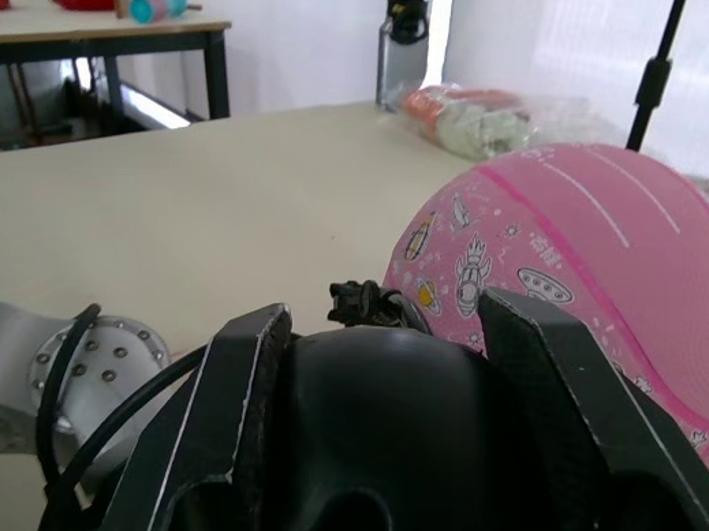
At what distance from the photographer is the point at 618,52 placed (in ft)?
2.797

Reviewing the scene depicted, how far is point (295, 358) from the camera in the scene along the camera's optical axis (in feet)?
0.259

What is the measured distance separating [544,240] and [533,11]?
888mm

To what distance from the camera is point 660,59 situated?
0.600 meters

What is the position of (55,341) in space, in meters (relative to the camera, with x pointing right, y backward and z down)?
(-0.127, -0.218, 0.033)

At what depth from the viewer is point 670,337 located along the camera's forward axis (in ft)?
0.663

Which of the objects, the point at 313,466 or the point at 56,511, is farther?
the point at 56,511

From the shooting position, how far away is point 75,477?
172 millimetres

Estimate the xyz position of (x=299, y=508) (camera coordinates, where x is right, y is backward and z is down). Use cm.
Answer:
(-0.7, -6.2, 2.9)

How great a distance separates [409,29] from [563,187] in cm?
75.0

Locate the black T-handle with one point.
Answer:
(384, 478)

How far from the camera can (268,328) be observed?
7.9cm

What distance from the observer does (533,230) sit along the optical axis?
0.728ft

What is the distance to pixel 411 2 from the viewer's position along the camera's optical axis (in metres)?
0.874

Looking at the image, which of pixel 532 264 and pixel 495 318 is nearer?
pixel 495 318

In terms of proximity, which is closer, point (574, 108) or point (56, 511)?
point (56, 511)

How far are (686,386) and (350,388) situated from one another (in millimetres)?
185

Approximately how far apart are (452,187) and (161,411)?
0.728 feet
